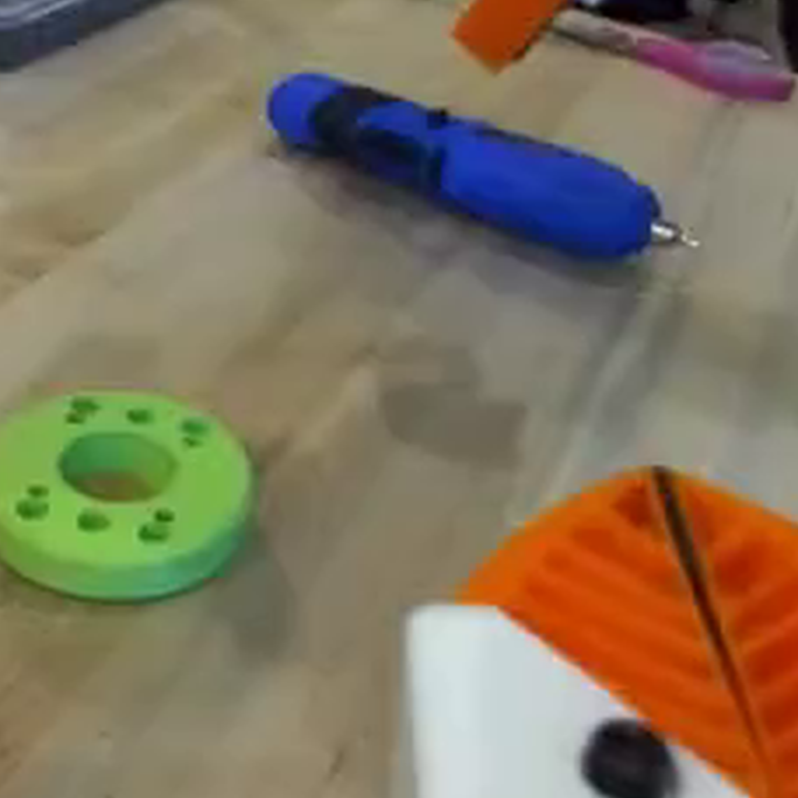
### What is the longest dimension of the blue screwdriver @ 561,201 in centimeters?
22 centimetres.

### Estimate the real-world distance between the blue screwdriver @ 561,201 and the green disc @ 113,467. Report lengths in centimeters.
27 centimetres.

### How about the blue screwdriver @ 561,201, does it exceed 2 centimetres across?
Yes.

